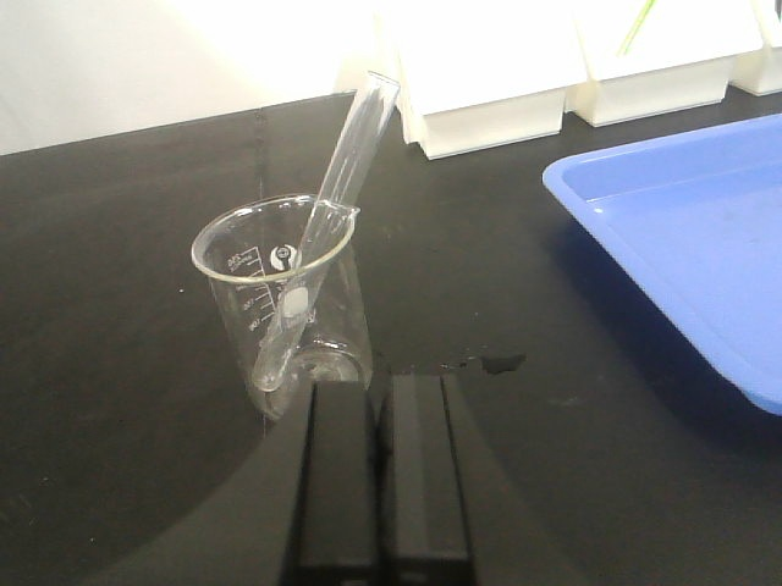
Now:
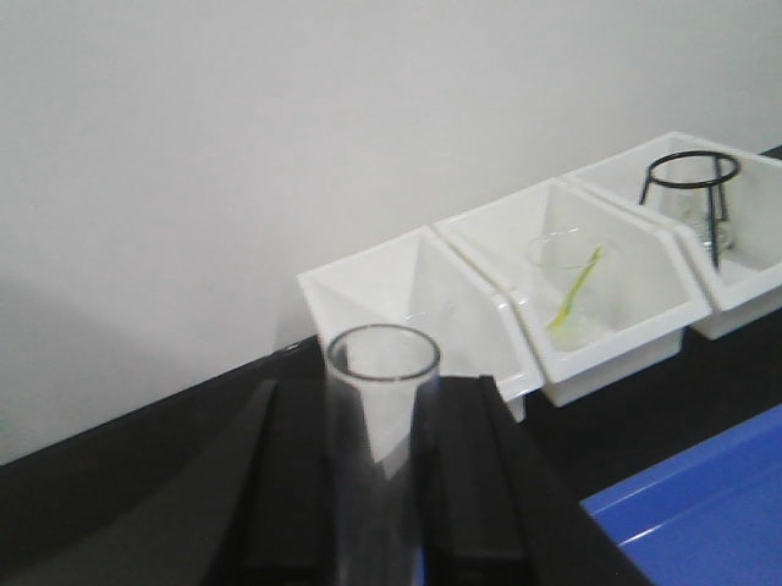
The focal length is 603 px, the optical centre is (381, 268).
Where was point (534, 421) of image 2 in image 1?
[564, 133]
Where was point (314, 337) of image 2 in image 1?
hidden
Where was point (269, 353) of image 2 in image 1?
[328, 93]
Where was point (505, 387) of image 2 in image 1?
[546, 71]
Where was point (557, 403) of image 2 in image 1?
[590, 121]
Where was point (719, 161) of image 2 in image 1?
out of view
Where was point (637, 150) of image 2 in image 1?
out of view
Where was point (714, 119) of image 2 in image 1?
out of view
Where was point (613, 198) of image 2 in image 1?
out of view
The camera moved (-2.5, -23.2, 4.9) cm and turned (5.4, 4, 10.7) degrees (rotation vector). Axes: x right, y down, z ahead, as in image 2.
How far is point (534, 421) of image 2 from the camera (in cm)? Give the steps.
Match in image 1: (564, 133)
Lens distortion: small
Corrected for the turn = (564, 133) rotated by (-5.4, -4, -10.7) degrees = (494, 167)
Shift in y = 167 − 421 = -254 px
Pixels from centre = 167 − 268 = -101 px
Depth = (focal length × move down − pixels from centre × move ahead) ÷ shift = (603 × (-23.2) − (-101) × 4.9) ÷ (-254) = (-13989.6 − (-494.9)) ÷ (-254) = -13494.7 ÷ (-254) = 53.1 cm
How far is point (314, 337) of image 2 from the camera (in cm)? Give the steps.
Match in image 1: hidden, so can't triangulate
Depth by eye ≈ 73.8 cm
